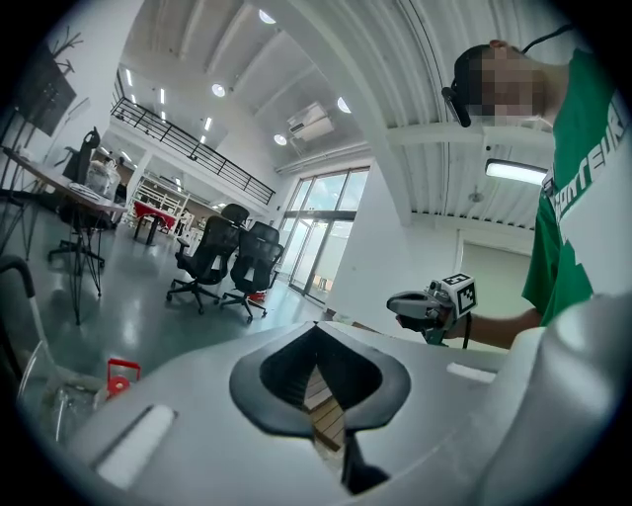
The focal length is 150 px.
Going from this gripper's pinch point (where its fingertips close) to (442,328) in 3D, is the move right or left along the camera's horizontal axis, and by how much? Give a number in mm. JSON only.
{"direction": "right", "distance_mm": 257}

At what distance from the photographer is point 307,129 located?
4.272m

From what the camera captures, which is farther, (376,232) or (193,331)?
(376,232)

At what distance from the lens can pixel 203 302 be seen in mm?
1477

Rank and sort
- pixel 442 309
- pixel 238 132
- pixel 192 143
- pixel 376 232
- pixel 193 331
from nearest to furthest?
pixel 442 309 → pixel 193 331 → pixel 376 232 → pixel 192 143 → pixel 238 132

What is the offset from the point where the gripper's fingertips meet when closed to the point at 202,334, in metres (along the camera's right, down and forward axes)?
(-0.941, 0.654, 0.871)

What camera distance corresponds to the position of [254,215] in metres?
6.742

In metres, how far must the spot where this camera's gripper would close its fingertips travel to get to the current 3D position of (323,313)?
3.342

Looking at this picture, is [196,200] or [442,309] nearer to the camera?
[442,309]

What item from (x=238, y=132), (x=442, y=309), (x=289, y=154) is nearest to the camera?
(x=442, y=309)

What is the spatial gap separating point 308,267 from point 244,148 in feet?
18.469

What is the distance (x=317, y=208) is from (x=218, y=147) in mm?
4635

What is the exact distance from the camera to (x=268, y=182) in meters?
6.531

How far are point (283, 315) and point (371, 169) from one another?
4193 mm

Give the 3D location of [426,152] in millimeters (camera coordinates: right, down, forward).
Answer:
(1332, -1167, 1355)

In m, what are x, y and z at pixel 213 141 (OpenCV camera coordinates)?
(-4.392, -4.726, 4.932)

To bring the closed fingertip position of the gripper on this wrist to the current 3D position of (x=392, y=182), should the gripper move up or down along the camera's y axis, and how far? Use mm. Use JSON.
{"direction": "up", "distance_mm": 1019}

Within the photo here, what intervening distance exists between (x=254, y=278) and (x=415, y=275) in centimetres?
265.2

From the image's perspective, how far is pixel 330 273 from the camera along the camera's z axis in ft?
13.154

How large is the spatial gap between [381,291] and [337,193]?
346.2 cm

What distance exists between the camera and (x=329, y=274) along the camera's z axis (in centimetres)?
400.9

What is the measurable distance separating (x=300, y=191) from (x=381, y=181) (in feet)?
11.947

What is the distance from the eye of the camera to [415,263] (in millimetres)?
2480

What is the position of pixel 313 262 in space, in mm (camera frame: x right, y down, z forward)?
(-35, 367, 4437)

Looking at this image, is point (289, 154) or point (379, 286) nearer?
point (379, 286)

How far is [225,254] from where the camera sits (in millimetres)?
1485

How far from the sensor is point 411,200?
7.758ft
